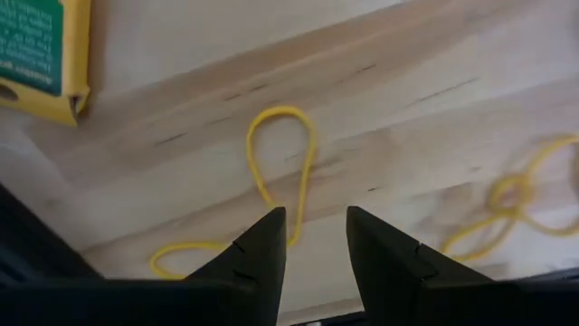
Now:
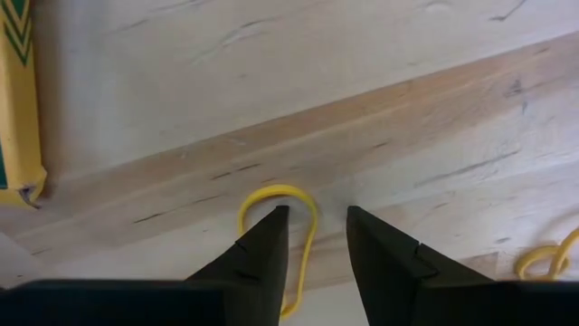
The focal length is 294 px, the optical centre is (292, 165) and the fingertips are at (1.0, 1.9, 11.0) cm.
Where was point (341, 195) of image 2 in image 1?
[335, 117]
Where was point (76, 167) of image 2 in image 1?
[113, 86]
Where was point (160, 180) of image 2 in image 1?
[181, 101]
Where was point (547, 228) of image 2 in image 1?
[512, 157]
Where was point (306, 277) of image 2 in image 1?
[305, 206]
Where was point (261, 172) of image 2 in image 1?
[268, 93]
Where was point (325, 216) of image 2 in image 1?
[322, 139]
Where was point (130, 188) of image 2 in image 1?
[155, 109]
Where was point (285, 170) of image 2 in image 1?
[288, 91]
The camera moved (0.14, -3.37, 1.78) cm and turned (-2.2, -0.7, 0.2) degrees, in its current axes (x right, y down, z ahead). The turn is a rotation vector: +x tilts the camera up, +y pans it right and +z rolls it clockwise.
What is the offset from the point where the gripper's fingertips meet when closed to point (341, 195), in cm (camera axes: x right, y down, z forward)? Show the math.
In image 1: (335, 117)
Lens distortion: small
With the camera's turn undone = (335, 117) rotated by (2.2, 0.7, -0.2) degrees = (339, 105)
Parallax in y = 105 − 195 = -90 px
Pixels from centre = 105 − 165 = -60 px
Depth = (focal length × move down − pixels from centre × move ahead) / parallax = (294 × (-3.37) − (-60) × 1.78) / (-90) = (-990.78 − (-106.8)) / (-90) = -883.98 / (-90) = 9.8 cm
Right of the camera = (x − centre x) × depth / focal length = (341 − 292) × 9.8 / 294 = 1.6 cm
Down from the camera = (y − centre y) × depth / focal length = (195 − 165) × 9.8 / 294 = 1.0 cm
From the fingertips = (right, down, depth) − fingertips = (1.6, 1.0, 9.8) − (1.0, 1.9, 11.0) = (0.6, -0.9, -1.2) cm
Between the fingers? maybe
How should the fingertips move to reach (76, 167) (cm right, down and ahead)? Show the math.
In image 1: (113, 86)
Lens distortion: small
With the camera's turn undone = (113, 86) rotated by (2.2, 0.7, -0.2) degrees = (116, 75)
Parallax in y = 75 − 167 = -92 px
Pixels from centre = 75 − 165 = -90 px
Depth = (focal length × move down − pixels from centre × move ahead) / parallax = (294 × (-3.37) − (-90) × 1.78) / (-92) = (-990.78 − (-160.2)) / (-92) = -830.58 / (-92) = 9.0 cm
Right of the camera = (x − centre x) × depth / focal length = (76 − 292) × 9.0 / 294 = -6.6 cm
Down from the camera = (y − centre y) × depth / focal length = (167 − 165) × 9.0 / 294 = 0.1 cm
From the fingertips = (right, down, depth) − fingertips = (-6.6, 0.1, 9.0) − (1.0, 1.9, 11.0) = (-7.6, -1.8, -2.0) cm
Between the fingers? no
